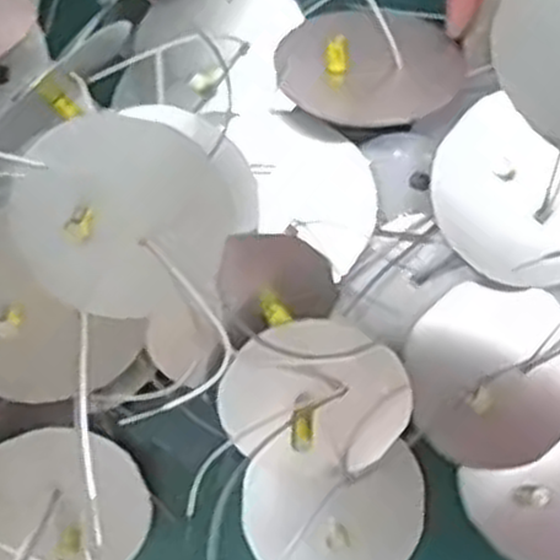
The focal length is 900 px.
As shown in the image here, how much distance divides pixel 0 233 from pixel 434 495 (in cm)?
20.2

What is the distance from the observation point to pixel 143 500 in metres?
0.379

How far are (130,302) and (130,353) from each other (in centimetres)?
2.5

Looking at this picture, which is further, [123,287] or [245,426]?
[245,426]

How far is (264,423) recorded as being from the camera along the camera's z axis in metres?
0.370

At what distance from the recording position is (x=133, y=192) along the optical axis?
1.047ft

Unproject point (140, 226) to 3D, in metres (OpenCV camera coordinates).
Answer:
(-0.049, -0.019, 0.323)

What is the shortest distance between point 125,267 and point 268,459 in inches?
4.46

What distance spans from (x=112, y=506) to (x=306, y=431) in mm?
86

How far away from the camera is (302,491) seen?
0.389 m

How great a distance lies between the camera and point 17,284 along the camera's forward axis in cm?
32.7

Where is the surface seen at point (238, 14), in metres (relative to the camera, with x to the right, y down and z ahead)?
(-0.018, -0.114, 0.382)

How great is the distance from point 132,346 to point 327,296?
79 millimetres

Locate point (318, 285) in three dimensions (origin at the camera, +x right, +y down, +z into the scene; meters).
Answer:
(0.016, 0.002, 0.364)

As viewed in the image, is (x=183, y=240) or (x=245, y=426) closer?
(x=183, y=240)

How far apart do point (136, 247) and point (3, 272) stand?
0.048 metres

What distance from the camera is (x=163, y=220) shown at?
1.064ft

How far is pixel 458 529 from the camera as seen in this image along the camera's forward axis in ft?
1.240

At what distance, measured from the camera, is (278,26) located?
380 mm

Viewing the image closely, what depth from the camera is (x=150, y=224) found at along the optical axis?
12.74 inches
